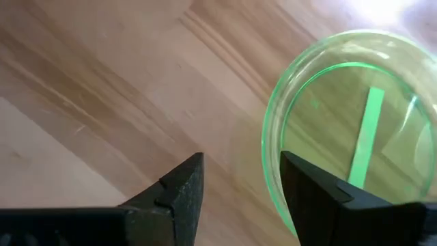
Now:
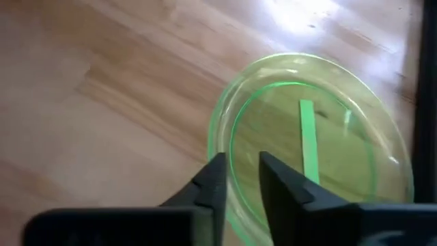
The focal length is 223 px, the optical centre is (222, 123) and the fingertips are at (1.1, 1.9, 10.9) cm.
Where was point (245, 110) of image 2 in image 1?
[309, 85]
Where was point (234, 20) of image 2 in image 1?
out of view
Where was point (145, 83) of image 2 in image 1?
[241, 27]
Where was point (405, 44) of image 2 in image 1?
out of view
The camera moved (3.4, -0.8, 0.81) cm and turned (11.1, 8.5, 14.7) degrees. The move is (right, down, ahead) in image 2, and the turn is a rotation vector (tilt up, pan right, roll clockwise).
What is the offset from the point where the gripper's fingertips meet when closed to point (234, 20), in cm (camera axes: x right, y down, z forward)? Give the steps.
Match in image 1: out of view, so can't triangulate
Depth: about 19.6 cm
Right of the camera = (x - centre x) * depth / focal length = (234 - 222) * 19.6 / 223 = 1.1 cm
Down from the camera = (y - centre y) * depth / focal length = (20 - 123) * 19.6 / 223 = -9.1 cm
From the fingertips = (right, down, depth) - fingertips = (1.1, -9.1, 19.6) - (1.1, 1.9, 10.9) = (0.0, -11.0, 8.7) cm
Is that point where the fingertips would close? no
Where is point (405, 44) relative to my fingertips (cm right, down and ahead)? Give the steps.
Match in image 1: out of view, so can't triangulate
Depth: about 23.8 cm
Right of the camera: about 19.7 cm
Down from the camera: about -8.6 cm
From the fingertips = (right, down, depth) - fingertips = (19.7, -8.6, 23.8) - (1.1, 1.9, 10.9) = (18.6, -10.5, 12.9) cm
Is that point where the fingertips would close? no
